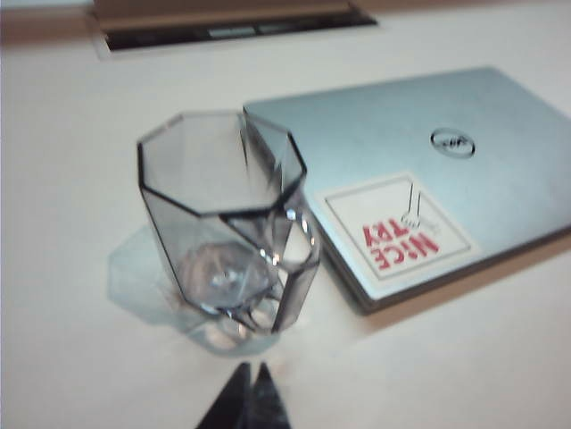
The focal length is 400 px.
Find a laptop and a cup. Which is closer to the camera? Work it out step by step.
Laptop: at (439, 173), depth ≈ 33.5 cm
Cup: at (223, 174), depth ≈ 23.4 cm
Comparison: 23.4 < 33.5
Closer to the camera: cup
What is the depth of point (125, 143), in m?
0.348
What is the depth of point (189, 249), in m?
0.188
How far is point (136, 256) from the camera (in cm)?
27.2
